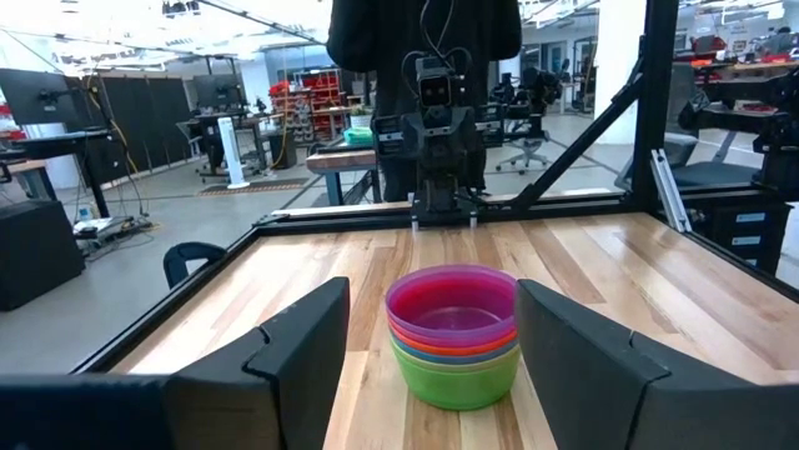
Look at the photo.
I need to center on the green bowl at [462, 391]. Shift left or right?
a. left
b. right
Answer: b. right
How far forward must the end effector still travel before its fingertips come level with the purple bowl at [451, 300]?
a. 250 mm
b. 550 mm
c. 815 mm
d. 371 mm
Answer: a. 250 mm
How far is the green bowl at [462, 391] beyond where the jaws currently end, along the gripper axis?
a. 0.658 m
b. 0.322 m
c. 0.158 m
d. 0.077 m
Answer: c. 0.158 m
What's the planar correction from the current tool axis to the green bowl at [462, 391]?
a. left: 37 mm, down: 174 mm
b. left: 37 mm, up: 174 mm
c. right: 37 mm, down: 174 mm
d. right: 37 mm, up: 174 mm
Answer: c. right: 37 mm, down: 174 mm
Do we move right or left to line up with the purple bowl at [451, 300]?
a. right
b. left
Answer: a. right
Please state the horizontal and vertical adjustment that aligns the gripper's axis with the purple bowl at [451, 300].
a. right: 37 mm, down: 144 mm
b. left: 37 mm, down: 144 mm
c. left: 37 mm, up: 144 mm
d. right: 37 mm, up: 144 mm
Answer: a. right: 37 mm, down: 144 mm
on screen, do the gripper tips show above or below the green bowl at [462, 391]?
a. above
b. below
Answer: a. above
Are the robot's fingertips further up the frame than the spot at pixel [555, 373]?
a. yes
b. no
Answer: a. yes
